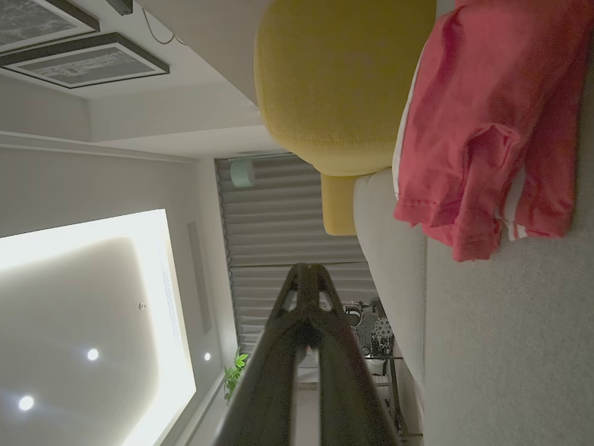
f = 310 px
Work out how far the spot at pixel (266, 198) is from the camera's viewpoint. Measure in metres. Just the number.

3.99

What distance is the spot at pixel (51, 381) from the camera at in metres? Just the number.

1.93

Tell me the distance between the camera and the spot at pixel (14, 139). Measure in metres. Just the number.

1.73

